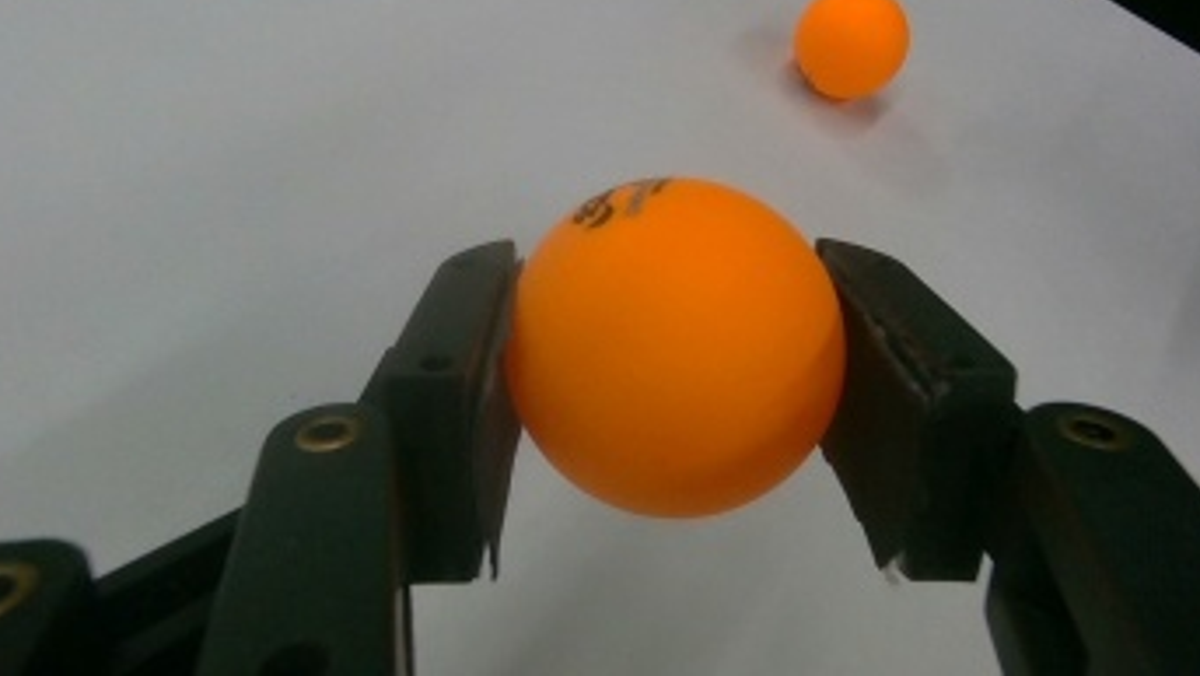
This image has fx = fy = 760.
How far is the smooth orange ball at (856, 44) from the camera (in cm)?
26.5
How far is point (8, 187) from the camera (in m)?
0.185
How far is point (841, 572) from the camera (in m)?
0.178
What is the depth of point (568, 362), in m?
0.072
